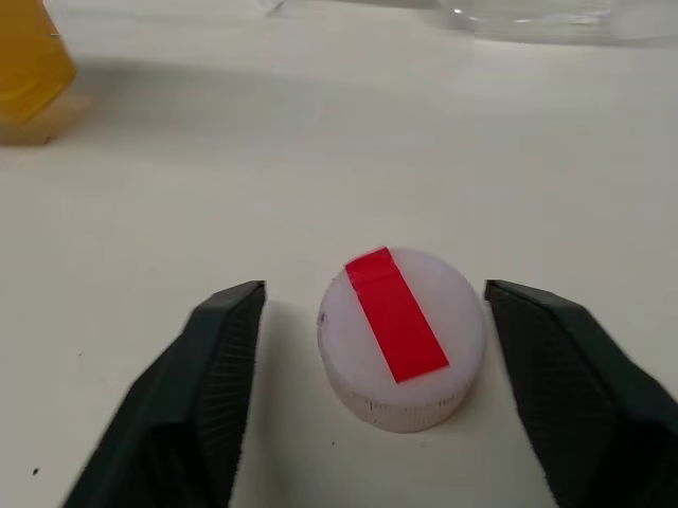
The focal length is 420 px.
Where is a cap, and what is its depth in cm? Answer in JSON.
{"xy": [403, 336], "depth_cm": 8.5}
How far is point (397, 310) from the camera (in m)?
0.087
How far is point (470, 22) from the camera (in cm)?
22.5
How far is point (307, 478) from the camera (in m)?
0.087
